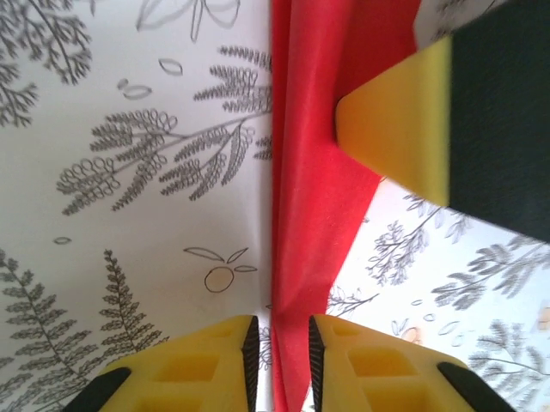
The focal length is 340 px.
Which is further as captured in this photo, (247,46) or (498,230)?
(498,230)

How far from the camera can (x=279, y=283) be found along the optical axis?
0.340 feet

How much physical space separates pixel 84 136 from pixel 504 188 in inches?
3.62

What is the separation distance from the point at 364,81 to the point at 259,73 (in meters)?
0.04

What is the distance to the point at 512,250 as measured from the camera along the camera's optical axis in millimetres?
156

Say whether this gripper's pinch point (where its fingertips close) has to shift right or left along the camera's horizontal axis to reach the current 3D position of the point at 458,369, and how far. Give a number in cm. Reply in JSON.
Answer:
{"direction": "right", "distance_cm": 3.2}

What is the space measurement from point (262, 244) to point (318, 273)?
0.02 meters

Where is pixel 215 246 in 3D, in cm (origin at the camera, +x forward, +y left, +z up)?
(9.5, 1.8, -1.1)

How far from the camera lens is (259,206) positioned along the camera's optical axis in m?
0.10

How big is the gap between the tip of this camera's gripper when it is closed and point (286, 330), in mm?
16

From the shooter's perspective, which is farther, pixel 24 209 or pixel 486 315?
pixel 486 315

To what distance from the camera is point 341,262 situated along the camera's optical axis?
0.11 m

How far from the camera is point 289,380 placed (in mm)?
113

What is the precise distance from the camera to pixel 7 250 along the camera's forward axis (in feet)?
0.24

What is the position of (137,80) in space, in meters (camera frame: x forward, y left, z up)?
(0.079, 0.034, 0.030)

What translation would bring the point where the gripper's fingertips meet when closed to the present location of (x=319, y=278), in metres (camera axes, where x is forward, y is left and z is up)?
(0.017, -0.012, 0.010)

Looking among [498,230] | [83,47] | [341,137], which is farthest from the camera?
[498,230]

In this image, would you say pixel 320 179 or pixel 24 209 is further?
pixel 320 179

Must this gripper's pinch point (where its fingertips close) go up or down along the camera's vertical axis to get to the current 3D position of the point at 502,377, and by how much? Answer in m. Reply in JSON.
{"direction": "down", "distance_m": 0.055}

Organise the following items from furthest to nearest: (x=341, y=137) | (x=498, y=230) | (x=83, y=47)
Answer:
(x=498, y=230)
(x=341, y=137)
(x=83, y=47)

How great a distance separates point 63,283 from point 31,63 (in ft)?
0.17

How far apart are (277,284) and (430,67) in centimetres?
7.1

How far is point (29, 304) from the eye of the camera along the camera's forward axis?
79mm

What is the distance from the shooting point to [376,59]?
0.343 ft

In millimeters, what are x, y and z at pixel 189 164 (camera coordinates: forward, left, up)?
(88, 23, 11)

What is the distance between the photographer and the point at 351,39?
0.10 m

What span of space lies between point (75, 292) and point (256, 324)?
0.152 ft
